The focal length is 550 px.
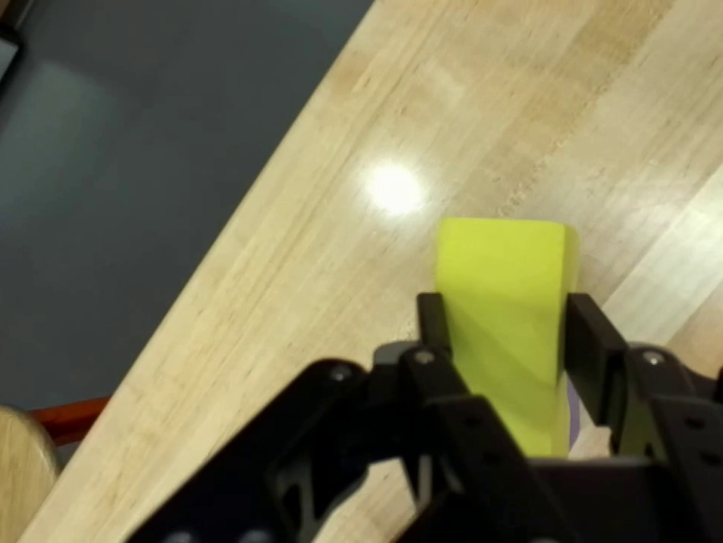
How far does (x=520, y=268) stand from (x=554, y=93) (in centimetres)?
11.9

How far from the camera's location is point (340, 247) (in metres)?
0.280

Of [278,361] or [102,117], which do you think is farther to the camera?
[102,117]

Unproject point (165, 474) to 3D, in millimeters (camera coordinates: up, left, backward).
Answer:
(-113, 108, -318)

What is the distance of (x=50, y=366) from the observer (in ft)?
6.519

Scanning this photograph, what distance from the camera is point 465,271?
161 mm

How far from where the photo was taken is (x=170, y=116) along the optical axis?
183.7 centimetres

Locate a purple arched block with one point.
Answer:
(575, 415)

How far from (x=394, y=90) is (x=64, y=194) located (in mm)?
2073

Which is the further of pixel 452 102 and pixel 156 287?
pixel 156 287

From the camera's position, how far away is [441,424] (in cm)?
9.3

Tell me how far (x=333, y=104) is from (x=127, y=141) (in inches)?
72.16

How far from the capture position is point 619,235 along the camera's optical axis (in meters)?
0.218

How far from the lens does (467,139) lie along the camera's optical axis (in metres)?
0.254

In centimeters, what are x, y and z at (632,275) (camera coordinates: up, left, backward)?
(-0.2, -10.9, -21.4)

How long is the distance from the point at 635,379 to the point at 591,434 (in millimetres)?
115

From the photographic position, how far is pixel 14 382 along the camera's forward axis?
6.772 feet

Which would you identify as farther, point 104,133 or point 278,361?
point 104,133
